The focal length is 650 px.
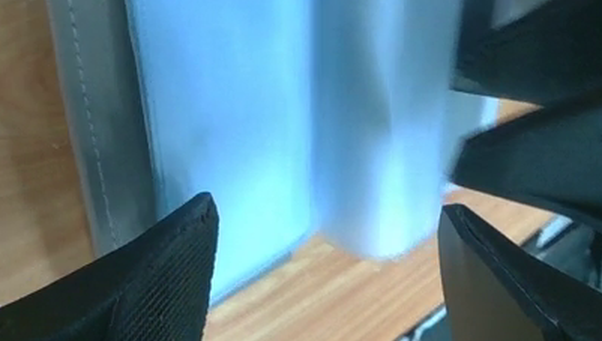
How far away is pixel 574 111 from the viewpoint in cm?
14.1

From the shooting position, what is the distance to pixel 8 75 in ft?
0.46

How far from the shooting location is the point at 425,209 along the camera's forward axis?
20.2 cm

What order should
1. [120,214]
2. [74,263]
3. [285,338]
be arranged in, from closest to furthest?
[120,214] < [74,263] < [285,338]

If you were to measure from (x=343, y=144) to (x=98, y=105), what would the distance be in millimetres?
73

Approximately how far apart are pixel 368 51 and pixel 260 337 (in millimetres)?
111

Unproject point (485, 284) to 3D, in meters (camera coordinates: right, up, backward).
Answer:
(0.030, -0.018, -0.105)

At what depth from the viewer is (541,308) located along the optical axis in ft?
0.28

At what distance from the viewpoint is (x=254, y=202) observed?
17.0 cm

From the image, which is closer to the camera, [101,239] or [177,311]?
[177,311]

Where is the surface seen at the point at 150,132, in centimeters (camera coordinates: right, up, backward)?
(-3.1, 0.8, -13.5)

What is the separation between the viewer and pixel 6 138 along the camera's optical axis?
14.6cm

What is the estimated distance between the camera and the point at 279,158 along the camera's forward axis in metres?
0.17

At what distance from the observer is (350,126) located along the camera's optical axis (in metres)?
0.18

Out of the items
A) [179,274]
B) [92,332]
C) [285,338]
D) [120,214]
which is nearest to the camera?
[92,332]

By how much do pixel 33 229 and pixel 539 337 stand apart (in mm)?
124

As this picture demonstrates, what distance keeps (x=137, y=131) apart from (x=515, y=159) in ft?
0.28

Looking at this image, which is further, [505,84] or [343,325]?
[343,325]

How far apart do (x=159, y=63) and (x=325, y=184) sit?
0.08 metres

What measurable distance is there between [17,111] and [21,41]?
0.02 m

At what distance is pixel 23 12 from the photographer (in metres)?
0.14

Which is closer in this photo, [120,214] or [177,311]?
[177,311]

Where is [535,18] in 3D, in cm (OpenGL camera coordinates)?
(6.5, 4.2, -17.5)
